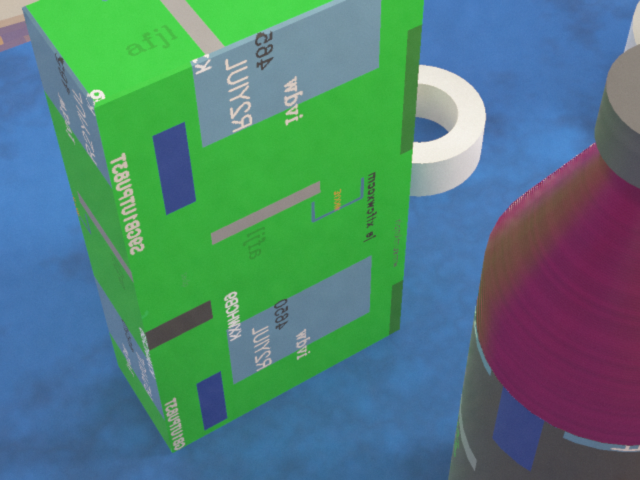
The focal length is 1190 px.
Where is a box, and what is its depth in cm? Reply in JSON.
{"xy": [235, 185], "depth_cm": 31.1}
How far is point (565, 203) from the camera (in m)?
0.246
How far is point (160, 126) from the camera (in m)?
0.280
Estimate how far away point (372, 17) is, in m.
0.295
